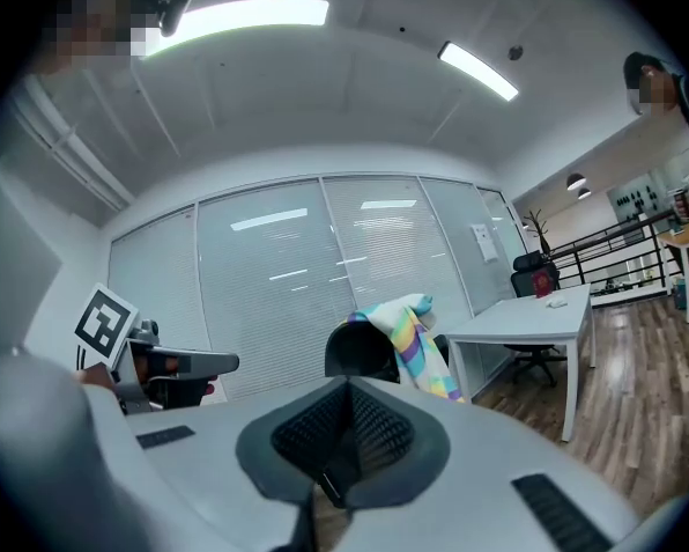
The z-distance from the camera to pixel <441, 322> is 130.6 cm.
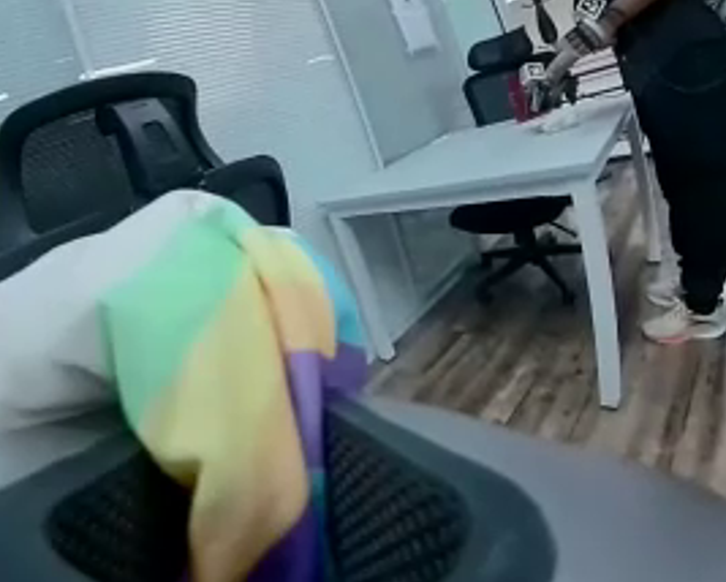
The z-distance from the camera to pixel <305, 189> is 150.2 cm.
